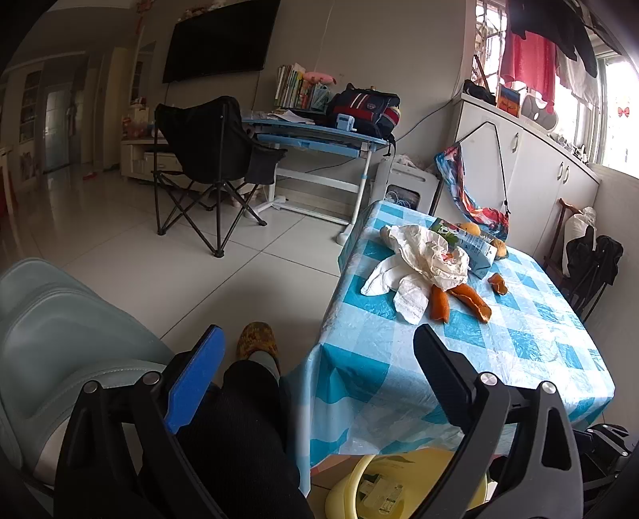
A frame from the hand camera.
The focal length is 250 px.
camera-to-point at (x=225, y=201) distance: 1.542 metres
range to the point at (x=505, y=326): 0.238 metres
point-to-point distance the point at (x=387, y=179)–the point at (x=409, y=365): 1.254 metres
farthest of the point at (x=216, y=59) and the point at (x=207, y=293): the point at (x=216, y=59)
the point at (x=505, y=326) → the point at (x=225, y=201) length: 1.632 metres
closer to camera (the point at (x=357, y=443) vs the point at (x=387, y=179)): the point at (x=357, y=443)
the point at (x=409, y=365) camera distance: 0.174 metres
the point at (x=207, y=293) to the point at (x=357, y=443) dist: 0.739 metres
